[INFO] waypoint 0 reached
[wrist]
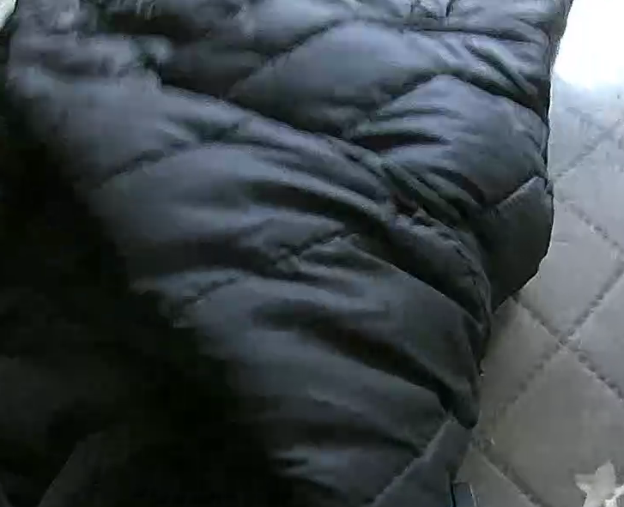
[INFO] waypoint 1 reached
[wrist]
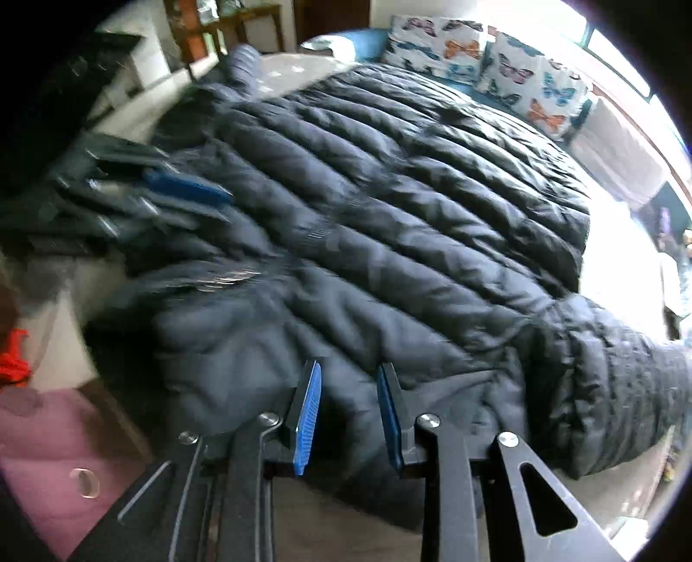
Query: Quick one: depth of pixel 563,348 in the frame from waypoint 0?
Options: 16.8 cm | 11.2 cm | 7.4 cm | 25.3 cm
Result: 16.8 cm
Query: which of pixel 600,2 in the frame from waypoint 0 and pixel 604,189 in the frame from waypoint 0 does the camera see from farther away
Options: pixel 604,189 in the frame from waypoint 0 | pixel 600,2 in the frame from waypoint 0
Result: pixel 600,2 in the frame from waypoint 0
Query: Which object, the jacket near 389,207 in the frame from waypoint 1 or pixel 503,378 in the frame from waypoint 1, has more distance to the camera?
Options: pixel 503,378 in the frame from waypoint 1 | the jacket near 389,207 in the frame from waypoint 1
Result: the jacket near 389,207 in the frame from waypoint 1
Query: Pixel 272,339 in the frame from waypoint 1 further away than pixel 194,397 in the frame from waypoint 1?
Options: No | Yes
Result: Yes
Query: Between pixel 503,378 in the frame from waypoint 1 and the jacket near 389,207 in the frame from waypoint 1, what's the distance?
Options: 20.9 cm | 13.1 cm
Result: 13.1 cm
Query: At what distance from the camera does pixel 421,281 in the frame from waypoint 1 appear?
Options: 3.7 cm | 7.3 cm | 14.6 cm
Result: 14.6 cm
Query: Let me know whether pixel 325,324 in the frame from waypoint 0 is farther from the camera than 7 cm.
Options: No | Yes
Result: Yes
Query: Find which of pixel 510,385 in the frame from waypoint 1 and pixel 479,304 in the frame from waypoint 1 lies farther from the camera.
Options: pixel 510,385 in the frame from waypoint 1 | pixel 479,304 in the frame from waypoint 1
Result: pixel 479,304 in the frame from waypoint 1
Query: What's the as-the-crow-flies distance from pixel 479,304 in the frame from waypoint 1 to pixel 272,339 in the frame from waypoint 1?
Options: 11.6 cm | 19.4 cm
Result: 11.6 cm
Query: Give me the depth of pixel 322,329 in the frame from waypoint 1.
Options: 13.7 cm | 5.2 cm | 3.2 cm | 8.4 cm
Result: 13.7 cm
